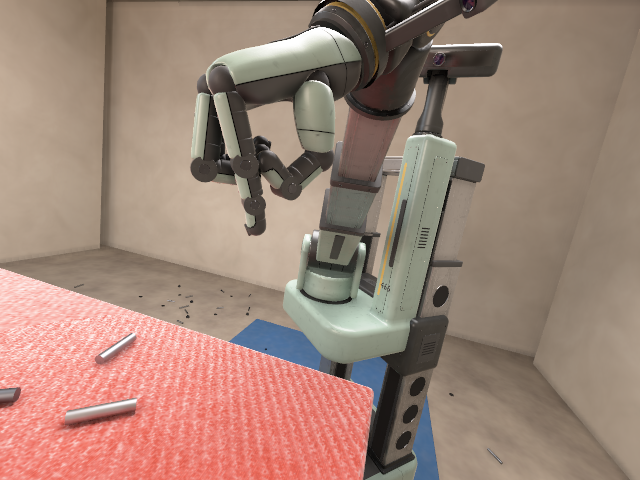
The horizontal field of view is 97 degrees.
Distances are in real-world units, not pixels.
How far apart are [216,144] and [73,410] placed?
1.234 ft

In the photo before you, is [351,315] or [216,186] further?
[216,186]

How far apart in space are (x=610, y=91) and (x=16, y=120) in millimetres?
4631

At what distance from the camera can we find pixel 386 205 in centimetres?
250.3

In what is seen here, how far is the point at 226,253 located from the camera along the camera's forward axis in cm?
300.0

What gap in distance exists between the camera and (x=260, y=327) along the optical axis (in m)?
2.08

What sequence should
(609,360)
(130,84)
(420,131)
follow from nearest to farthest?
1. (420,131)
2. (609,360)
3. (130,84)

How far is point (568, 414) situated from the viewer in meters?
1.68

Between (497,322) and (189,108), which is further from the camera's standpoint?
(189,108)

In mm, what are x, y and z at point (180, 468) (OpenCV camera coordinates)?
(-149, 244, 302)

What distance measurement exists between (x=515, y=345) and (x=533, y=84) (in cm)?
205.9

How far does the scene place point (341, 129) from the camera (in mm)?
2524

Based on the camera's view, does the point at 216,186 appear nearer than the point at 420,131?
No

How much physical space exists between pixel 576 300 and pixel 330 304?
6.637ft

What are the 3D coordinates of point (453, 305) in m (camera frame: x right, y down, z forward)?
(1.159, 0.569, 2.458)

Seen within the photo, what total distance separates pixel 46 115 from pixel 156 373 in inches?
132.96

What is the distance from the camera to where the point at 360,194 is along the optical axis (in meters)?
0.46

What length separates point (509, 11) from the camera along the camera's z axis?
2.10 meters

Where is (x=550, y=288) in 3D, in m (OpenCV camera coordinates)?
(1.830, 0.385, 2.248)

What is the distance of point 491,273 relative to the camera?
2.35 m

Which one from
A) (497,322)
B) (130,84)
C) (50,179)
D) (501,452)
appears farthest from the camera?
(130,84)

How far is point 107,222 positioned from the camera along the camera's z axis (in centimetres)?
338.5

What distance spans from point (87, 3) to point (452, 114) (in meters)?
3.55
